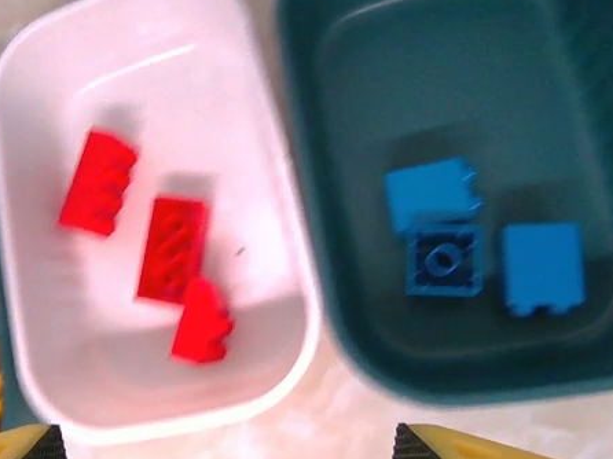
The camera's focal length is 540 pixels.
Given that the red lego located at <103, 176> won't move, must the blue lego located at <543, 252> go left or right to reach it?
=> Left.
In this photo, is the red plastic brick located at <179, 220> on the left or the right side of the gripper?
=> Left.
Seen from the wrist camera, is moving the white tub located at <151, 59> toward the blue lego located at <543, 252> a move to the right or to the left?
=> Right.
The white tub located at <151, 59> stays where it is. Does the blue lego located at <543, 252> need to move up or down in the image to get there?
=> Up.
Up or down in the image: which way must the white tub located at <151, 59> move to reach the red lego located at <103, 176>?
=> Down.
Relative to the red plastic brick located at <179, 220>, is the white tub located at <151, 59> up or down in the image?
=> Up.
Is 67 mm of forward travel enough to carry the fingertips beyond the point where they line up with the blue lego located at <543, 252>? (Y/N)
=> N.
